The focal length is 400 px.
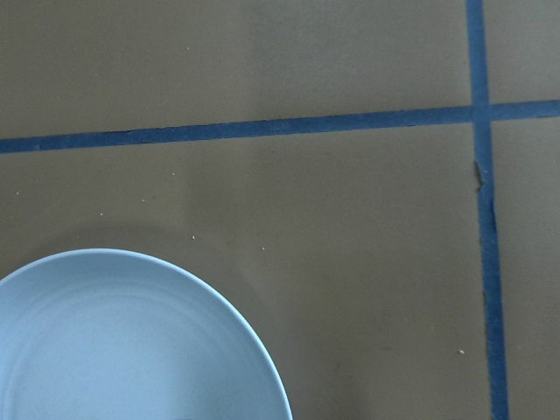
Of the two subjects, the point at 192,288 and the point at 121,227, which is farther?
the point at 121,227

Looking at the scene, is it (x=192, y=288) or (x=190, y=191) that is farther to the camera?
(x=190, y=191)

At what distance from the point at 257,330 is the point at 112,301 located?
0.310 feet

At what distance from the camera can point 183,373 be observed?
0.25 m

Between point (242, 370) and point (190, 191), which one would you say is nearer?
point (242, 370)

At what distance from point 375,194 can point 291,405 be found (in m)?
0.14

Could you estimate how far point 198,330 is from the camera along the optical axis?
0.818ft

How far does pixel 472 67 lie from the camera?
24.4cm

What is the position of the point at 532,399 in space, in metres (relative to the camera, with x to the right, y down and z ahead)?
(0.147, 0.111, 0.235)

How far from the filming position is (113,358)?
258 mm

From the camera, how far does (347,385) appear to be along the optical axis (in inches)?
9.72

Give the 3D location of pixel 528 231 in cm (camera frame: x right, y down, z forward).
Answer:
(14.6, 1.3, 23.8)

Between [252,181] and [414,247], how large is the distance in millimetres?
108

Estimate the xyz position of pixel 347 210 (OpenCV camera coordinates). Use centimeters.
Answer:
(4.1, 0.1, 25.0)

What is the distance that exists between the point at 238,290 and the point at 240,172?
0.07m

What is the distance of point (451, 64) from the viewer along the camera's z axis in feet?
0.81

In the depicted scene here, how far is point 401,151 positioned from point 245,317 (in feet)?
0.46

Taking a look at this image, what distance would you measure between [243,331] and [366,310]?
7.5 cm

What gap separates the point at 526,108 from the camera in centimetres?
24.0

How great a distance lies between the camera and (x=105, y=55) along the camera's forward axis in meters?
0.27

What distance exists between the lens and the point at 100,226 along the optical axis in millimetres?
269
